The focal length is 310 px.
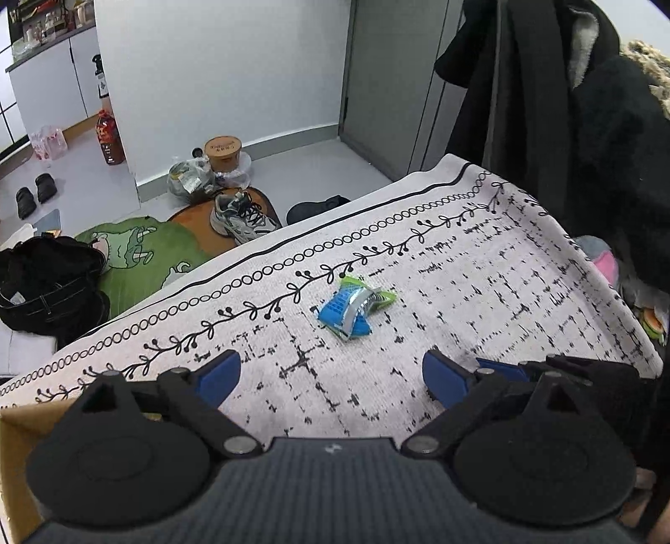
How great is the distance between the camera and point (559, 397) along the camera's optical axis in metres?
0.071

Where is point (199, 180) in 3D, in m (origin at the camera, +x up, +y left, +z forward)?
(0.324, 0.439, 0.926)

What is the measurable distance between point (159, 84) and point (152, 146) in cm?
24.6

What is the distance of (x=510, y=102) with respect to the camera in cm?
31.4

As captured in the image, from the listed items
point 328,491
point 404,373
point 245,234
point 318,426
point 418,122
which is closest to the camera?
point 328,491

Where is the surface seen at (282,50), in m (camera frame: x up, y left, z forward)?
(0.848, 0.186, 0.918)

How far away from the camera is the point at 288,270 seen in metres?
0.285

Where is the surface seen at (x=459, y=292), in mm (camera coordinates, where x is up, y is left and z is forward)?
(-13, -122, 279)

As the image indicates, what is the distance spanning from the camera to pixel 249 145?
115.3 cm

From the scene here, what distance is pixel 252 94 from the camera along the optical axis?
3.308ft

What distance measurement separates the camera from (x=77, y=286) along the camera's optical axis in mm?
657

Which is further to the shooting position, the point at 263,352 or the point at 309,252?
the point at 309,252

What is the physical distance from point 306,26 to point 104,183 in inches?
42.84

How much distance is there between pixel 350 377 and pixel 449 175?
31.6cm

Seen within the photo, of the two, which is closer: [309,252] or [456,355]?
[456,355]

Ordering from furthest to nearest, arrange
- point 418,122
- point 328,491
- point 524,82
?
point 418,122 > point 524,82 > point 328,491

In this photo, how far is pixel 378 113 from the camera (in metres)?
1.096

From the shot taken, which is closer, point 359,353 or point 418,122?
point 359,353

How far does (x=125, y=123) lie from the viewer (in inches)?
31.90

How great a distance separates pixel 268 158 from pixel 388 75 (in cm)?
60.0

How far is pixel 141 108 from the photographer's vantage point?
80.9 cm

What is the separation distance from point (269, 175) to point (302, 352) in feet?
3.458

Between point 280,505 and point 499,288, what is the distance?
30.5 centimetres
